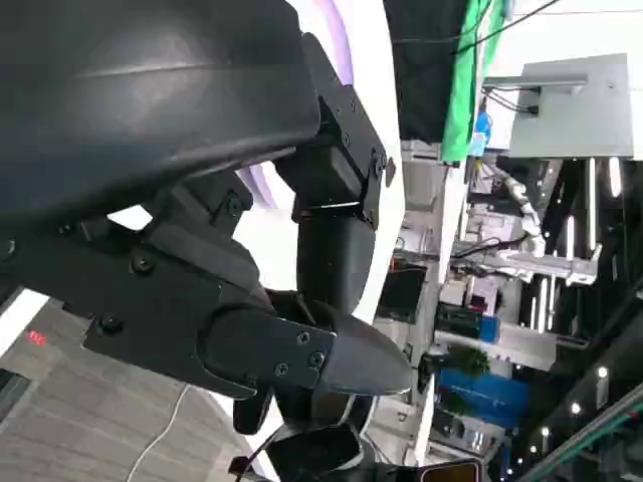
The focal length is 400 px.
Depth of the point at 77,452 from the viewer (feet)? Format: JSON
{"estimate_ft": 3.9}
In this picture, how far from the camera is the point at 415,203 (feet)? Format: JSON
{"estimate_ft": 4.6}
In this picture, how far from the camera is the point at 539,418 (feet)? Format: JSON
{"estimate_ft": 14.3}
